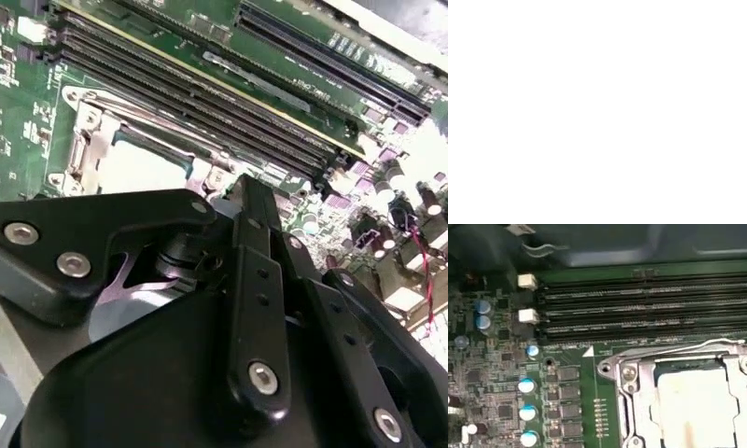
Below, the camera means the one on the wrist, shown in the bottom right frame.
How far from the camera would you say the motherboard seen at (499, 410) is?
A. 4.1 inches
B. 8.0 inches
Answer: B
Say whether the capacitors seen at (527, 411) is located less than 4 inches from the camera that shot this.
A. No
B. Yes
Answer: A
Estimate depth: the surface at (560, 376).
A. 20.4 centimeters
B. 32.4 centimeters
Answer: A
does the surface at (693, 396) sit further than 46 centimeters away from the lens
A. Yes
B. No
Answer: B
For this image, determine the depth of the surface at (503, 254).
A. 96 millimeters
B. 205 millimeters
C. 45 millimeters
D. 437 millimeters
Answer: B
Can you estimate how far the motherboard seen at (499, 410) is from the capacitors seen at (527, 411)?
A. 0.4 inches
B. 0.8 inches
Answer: B
